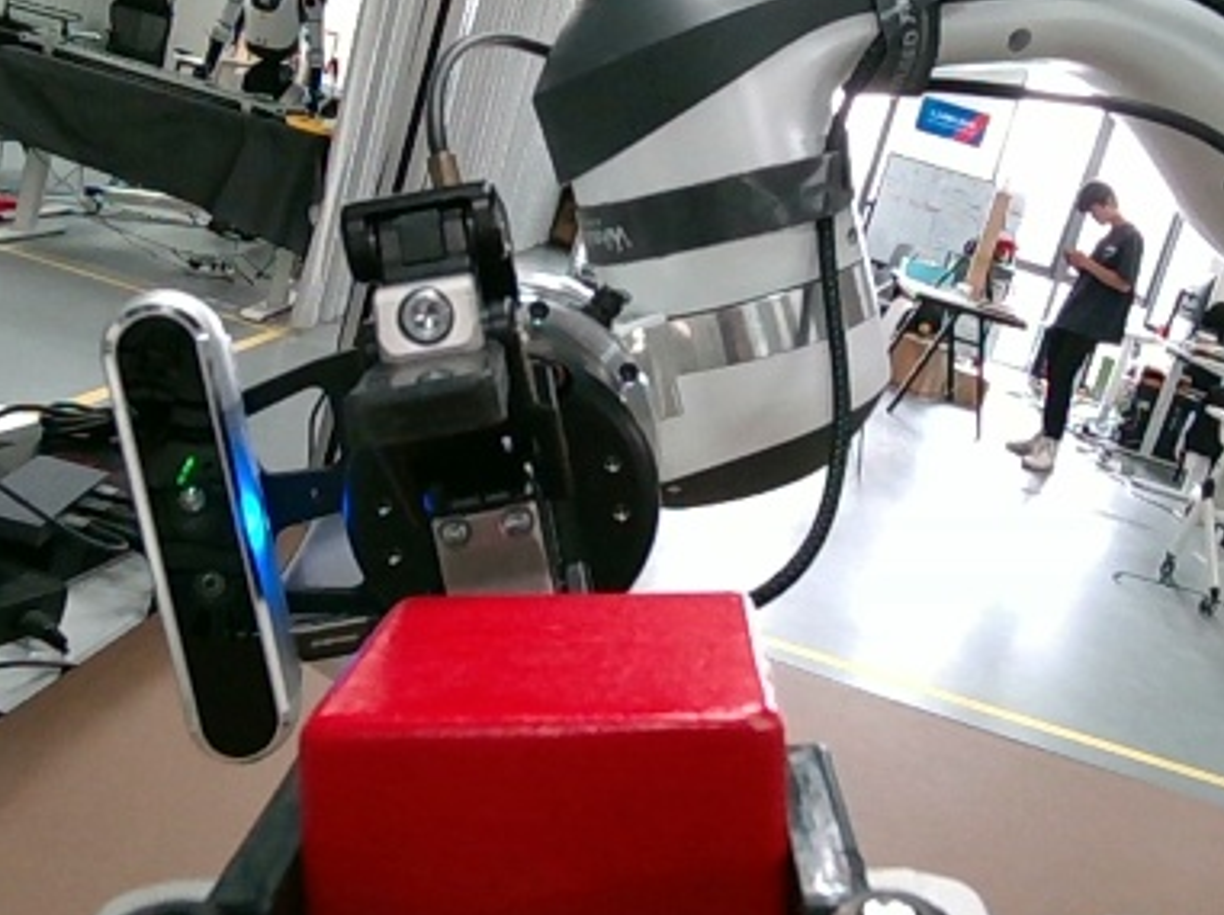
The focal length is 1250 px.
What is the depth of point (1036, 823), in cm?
115.6
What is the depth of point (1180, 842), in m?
1.20
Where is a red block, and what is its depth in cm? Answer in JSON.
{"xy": [544, 842], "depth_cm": 12.7}
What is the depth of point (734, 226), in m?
0.40
